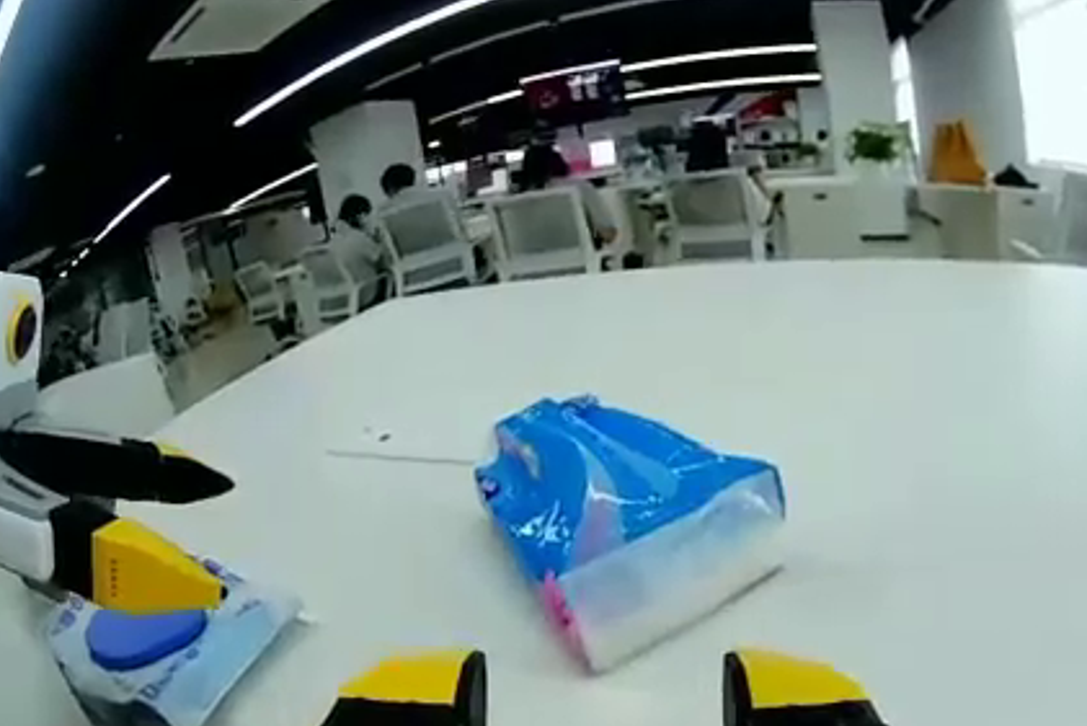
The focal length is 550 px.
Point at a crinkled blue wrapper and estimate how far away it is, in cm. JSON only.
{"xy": [633, 525], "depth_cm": 19.5}
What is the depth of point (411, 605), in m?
0.257
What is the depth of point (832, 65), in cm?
447.2
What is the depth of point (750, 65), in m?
4.883
